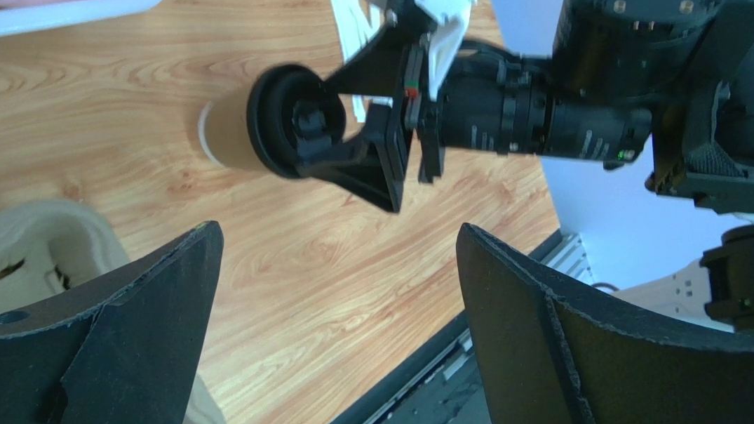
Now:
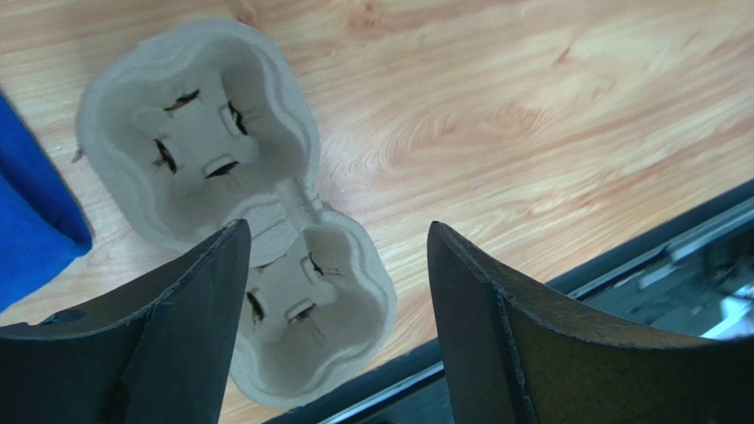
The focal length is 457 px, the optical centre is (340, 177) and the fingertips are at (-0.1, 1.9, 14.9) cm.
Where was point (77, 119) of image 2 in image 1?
out of view
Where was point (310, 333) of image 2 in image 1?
out of view
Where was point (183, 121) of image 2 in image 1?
[5, 290]
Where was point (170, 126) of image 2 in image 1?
out of view
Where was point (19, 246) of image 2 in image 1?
out of view
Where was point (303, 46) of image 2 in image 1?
[127, 210]
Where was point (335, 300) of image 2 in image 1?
out of view
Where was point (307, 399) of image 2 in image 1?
out of view
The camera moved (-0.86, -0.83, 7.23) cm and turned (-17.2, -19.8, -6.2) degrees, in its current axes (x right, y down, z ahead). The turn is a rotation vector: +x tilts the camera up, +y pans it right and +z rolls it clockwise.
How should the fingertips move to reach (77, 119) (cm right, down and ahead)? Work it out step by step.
In image 1: out of view, so can't triangulate
Depth by eye ≈ 20.3 cm
Right of the camera = (x − centre x) × depth ÷ focal length = (77 − 340) × 20.3 ÷ 457 = -11.7 cm
Down from the camera = (y − centre y) × depth ÷ focal length = (119 − 177) × 20.3 ÷ 457 = -2.6 cm
From the fingertips = (right, down, depth) − fingertips = (-11.7, -2.6, 20.3) − (-0.1, 1.9, 14.9) = (-11.6, -4.5, 5.4) cm
Between the fingers? no
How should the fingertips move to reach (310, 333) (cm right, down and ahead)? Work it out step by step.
In image 1: out of view, so can't triangulate
Depth by eye ≈ 28.7 cm
Right of the camera = (x − centre x) × depth ÷ focal length = (310 − 340) × 28.7 ÷ 457 = -1.9 cm
Down from the camera = (y − centre y) × depth ÷ focal length = (333 − 177) × 28.7 ÷ 457 = 9.8 cm
From the fingertips = (right, down, depth) − fingertips = (-1.9, 9.8, 28.7) − (-0.1, 1.9, 14.9) = (-1.8, 7.9, 13.8) cm
Between the fingers? no
